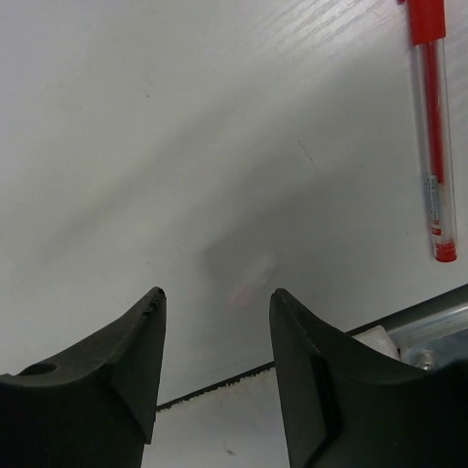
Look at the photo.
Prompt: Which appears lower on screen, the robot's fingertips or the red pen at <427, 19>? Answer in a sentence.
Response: The robot's fingertips are lower in the image.

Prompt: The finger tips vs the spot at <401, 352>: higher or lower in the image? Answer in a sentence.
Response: The finger tips are higher in the image.

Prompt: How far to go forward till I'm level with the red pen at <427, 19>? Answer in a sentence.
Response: Moving straight along its axis, the tool tip reaches the level of the red pen at <427, 19> after 2.1in.

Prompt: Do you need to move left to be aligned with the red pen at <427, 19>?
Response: no

